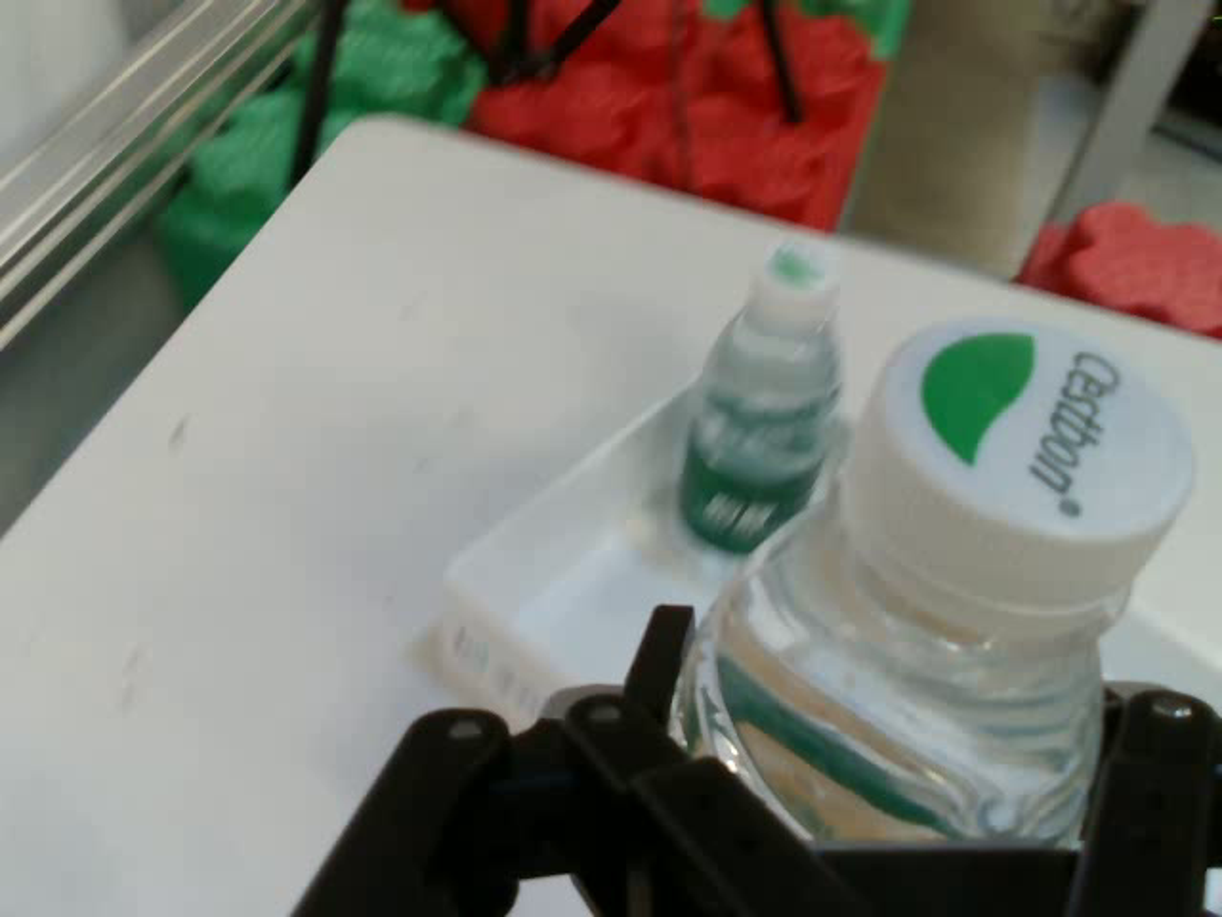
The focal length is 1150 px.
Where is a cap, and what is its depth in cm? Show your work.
Pixel: (795, 287)
Endpoints: (755, 275), (837, 293)
Apparent span = √((837 - 755)² + (293 - 275)²) = 84 px
Actual span ≈ 3.1 cm
Distance from the camera = focal length · actual span / apparent span = 1150 · 3.1 / 84 = 42.4 cm
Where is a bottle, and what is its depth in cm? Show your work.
Pixel: (770, 383)
Endpoints: (700, 384), (830, 413)
Apparent span = √((830 - 700)² + (413 - 384)²) = 133 px
Actual span ≈ 5.3 cm
Distance from the camera = focal length · actual span / apparent span = 1150 · 5.3 / 133 = 45.8 cm
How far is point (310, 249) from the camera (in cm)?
69.8
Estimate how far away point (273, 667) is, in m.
0.511
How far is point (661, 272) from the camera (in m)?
0.708
